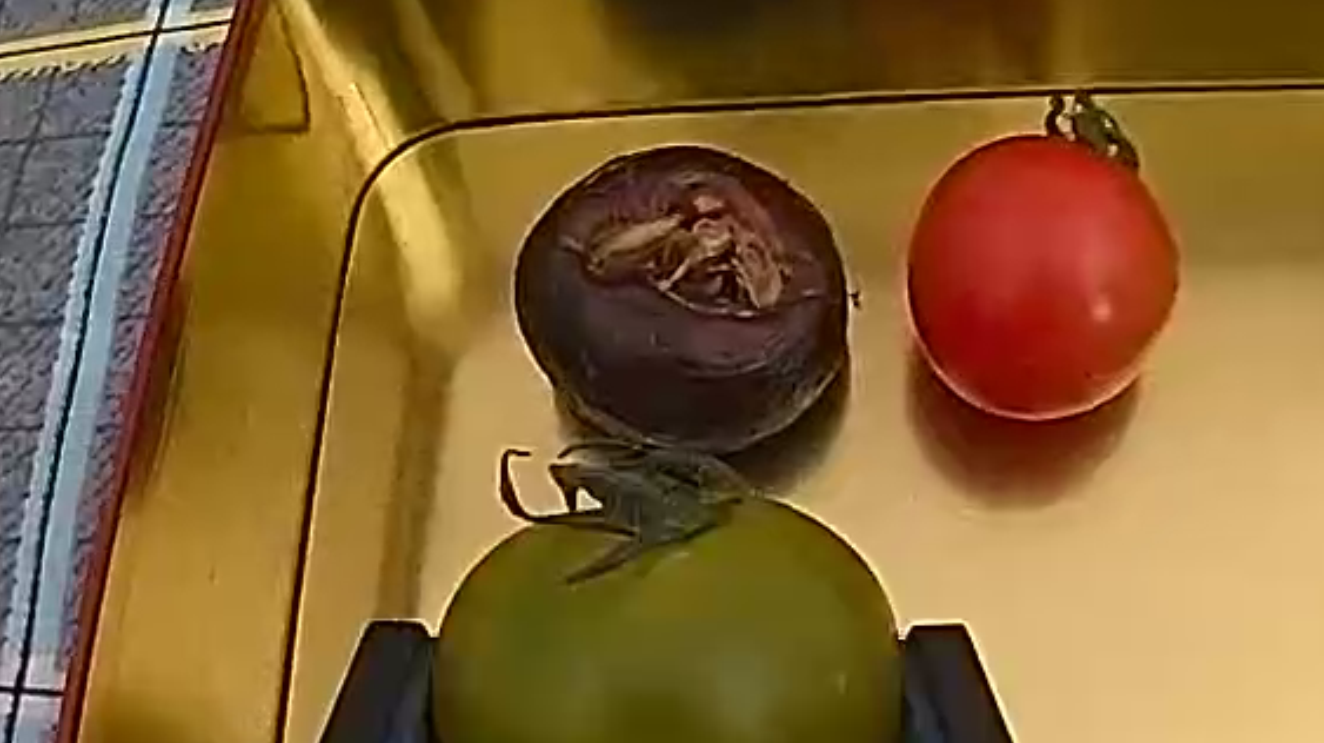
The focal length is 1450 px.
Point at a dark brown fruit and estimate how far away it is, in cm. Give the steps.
Position in the image: (685, 297)
Opposite edges: (516, 298), (845, 298)
Span in the image = 845 - 516 = 329 px
Real span ≈ 3.7 cm
Distance from the camera = focal length × real span / span in the image = 1450 × 3.7 / 329 = 16.3 cm
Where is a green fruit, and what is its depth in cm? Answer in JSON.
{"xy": [673, 668], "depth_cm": 10.1}
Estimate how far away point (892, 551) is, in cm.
16.6
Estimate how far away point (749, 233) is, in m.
0.16
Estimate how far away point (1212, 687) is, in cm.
15.1
